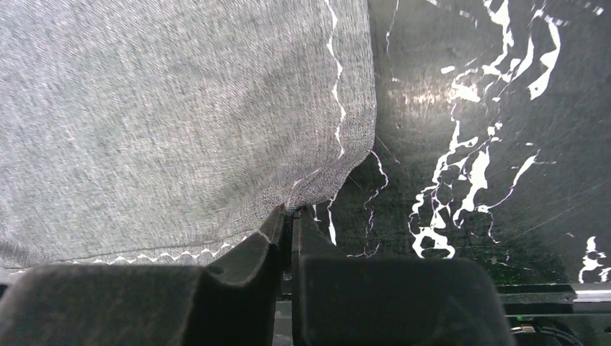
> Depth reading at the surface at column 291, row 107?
Around 175 mm.
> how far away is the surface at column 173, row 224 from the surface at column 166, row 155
I get 55 mm.
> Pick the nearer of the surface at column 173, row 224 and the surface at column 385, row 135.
The surface at column 385, row 135 is closest.
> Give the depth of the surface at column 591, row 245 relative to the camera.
187 mm from the camera.
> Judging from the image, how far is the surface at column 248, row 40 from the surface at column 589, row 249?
About 234 mm.
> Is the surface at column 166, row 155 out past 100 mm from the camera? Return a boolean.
true
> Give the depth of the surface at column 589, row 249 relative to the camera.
Roughly 188 mm from the viewpoint.
